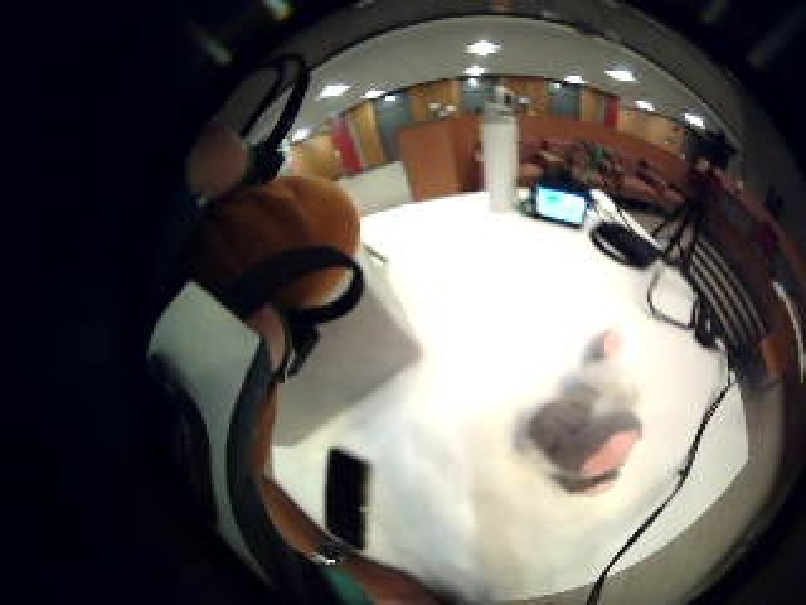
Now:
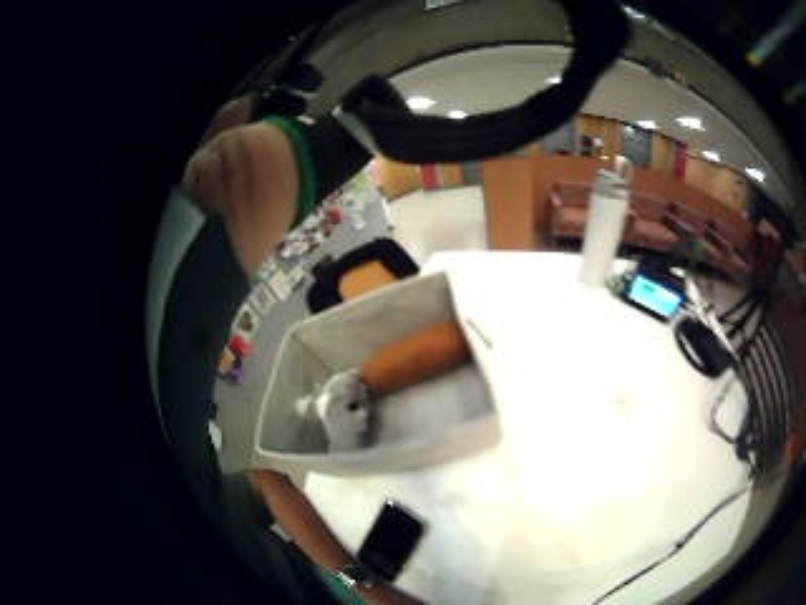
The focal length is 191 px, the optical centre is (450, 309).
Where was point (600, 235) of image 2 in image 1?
[497, 161]
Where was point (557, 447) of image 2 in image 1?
[491, 338]
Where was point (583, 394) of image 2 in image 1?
[505, 289]
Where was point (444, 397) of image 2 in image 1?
hidden
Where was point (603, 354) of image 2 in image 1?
[520, 255]
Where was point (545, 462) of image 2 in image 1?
[482, 355]
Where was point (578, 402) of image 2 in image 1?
[502, 296]
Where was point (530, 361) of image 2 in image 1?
[448, 274]
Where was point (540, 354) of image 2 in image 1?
[457, 266]
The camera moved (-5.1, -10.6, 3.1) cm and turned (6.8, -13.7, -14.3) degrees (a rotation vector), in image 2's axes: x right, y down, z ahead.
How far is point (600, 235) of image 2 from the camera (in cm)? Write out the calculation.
Same point in image 1: (497, 161)
Lens distortion: too large to triangulate
Depth by eye: about 32.9 cm
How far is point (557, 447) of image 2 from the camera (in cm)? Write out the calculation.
Same point in image 1: (491, 338)
Lens distortion: too large to triangulate
Depth by eye: about 20.9 cm
